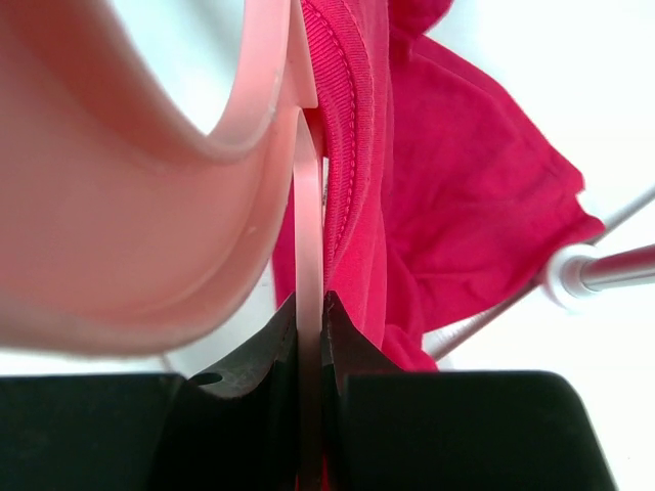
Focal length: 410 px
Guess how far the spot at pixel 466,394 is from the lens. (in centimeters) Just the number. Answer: 3.3
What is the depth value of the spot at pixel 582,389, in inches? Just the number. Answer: 13.2
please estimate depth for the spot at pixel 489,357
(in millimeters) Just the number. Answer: 331
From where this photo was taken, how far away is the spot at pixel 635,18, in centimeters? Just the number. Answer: 37.3
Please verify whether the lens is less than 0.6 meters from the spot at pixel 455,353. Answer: yes
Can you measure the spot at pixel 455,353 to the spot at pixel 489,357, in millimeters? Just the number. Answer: 27
